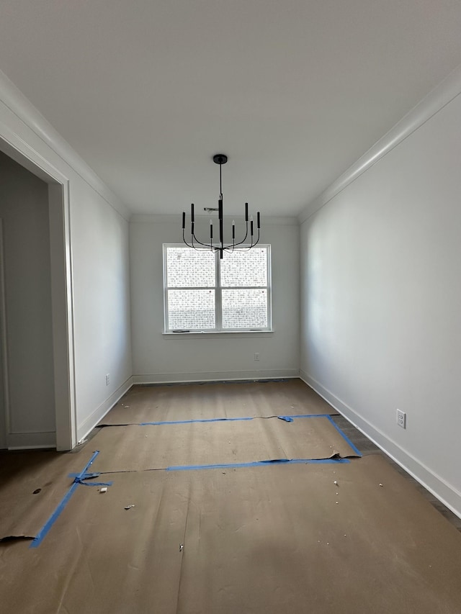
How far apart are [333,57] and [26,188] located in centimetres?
248

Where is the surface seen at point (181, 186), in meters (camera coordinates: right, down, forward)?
(-0.56, -1.37, 3.35)

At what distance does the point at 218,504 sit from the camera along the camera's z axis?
1.85 m

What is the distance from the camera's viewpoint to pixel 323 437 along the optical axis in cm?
273

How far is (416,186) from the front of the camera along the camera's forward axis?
82.1 inches

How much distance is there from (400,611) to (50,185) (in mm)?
3379

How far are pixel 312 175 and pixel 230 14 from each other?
1994 millimetres

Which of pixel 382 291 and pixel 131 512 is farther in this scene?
pixel 382 291

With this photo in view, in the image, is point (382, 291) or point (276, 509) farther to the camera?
point (382, 291)

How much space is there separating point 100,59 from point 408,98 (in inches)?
73.8

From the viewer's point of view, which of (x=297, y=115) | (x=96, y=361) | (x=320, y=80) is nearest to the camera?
(x=320, y=80)

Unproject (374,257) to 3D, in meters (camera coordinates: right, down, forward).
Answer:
(1.28, -0.44, 2.61)

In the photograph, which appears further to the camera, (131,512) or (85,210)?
(85,210)

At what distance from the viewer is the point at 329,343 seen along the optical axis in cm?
363

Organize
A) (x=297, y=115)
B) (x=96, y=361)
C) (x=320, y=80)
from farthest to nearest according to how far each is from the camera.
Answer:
1. (x=96, y=361)
2. (x=297, y=115)
3. (x=320, y=80)

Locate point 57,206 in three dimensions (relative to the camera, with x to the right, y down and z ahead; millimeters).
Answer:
(-1442, -843, 2449)

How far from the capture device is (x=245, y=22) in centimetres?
136

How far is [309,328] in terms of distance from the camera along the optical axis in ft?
14.2

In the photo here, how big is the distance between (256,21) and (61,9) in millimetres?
866

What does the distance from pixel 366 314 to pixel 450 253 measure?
103cm

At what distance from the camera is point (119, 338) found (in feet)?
12.9

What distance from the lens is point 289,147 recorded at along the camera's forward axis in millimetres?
2498

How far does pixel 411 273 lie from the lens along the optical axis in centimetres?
214
